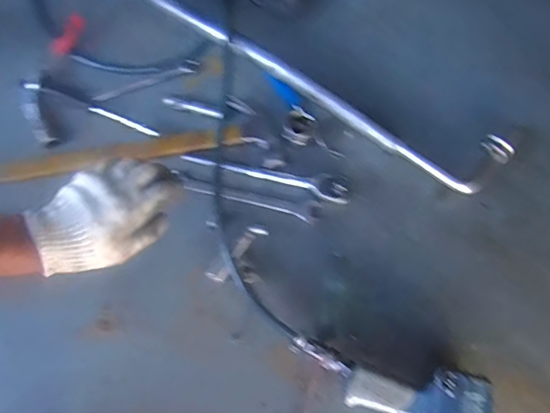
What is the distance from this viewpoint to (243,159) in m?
0.67

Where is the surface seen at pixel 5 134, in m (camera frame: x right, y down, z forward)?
(-0.381, -0.102, 0.659)

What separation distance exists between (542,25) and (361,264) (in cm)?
51.8

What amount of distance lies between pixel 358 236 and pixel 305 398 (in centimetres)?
22.2

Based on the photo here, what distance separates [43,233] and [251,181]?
29.4cm

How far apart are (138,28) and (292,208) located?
386mm

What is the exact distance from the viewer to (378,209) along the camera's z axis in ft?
2.21

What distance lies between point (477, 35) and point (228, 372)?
2.188 ft

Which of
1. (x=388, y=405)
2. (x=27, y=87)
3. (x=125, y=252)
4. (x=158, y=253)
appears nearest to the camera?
(x=125, y=252)

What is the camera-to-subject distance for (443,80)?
77.5 centimetres

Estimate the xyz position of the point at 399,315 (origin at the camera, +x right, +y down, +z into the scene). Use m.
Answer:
(0.164, 0.143, 0.612)

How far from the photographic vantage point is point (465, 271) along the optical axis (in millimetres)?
675

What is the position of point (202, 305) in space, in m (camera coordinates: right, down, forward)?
(-0.095, 0.129, 0.614)

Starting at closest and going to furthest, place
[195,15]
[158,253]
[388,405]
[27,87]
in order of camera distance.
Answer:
[388,405]
[158,253]
[27,87]
[195,15]

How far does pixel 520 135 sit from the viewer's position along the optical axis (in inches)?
29.45

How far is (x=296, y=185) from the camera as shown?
0.67m

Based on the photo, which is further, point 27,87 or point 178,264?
point 27,87

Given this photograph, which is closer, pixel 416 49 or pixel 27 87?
pixel 27 87

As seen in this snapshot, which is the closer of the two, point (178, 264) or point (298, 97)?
point (178, 264)

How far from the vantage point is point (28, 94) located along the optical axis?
2.252 feet

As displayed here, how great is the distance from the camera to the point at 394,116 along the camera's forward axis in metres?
0.78

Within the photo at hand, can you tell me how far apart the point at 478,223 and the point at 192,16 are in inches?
21.79

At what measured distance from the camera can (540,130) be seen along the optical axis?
750 millimetres
